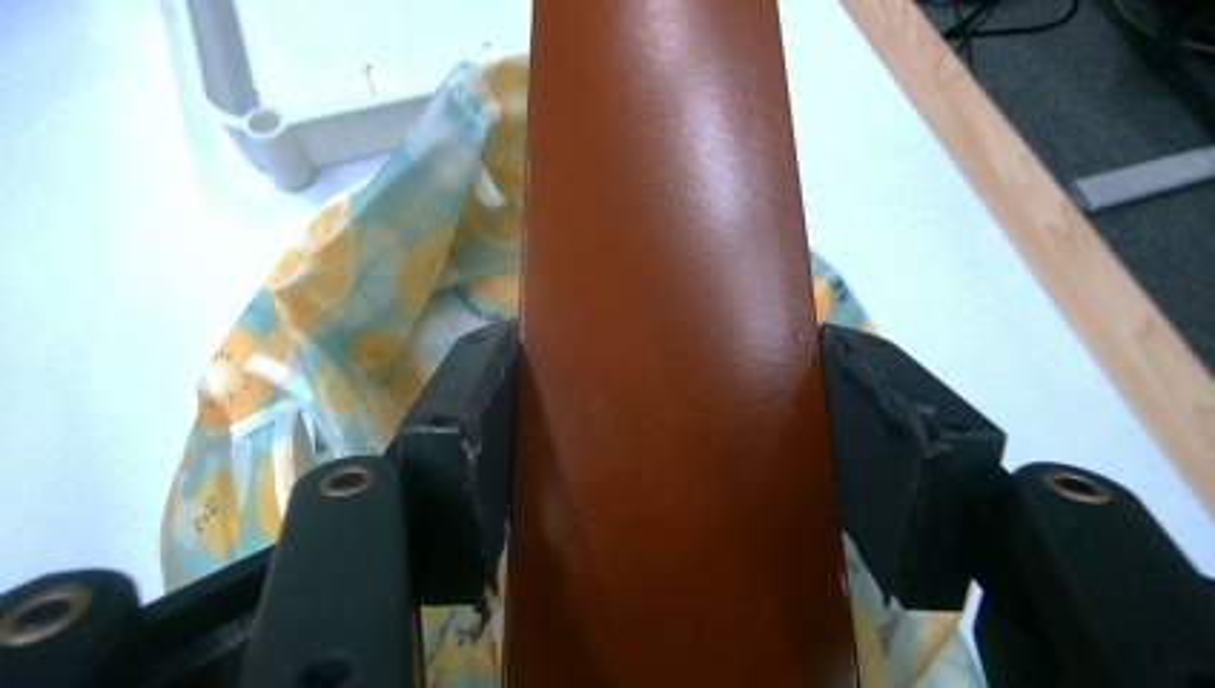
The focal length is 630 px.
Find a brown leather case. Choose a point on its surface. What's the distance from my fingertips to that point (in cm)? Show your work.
Where the fingertips would meet: at (655, 379), depth ≈ 11.2 cm
Brown leather case: at (677, 554), depth ≈ 8.2 cm
Forward = object depth − fingertip depth = 8.2 − 11.2 = -3.0 cm
Right of the fingertips ≈ 0.1 cm
Down from the fingertips ≈ 2.1 cm
Distance = √(forward² + right² + down²) = √((-3.0)² + 0.1² + 2.1²) = 3.7 cm
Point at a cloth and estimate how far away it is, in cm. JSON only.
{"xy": [399, 273], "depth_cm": 21.8}
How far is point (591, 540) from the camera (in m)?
0.083
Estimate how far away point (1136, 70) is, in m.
1.399
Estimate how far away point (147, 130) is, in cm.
28.9
